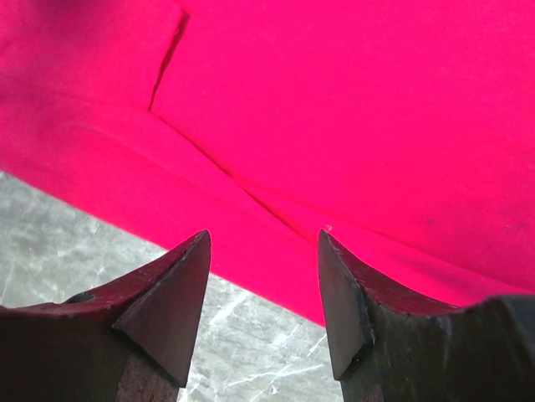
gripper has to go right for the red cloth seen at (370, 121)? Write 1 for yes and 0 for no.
1
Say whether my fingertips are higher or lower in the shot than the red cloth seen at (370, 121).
lower
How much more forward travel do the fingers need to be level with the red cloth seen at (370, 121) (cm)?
13.3 cm
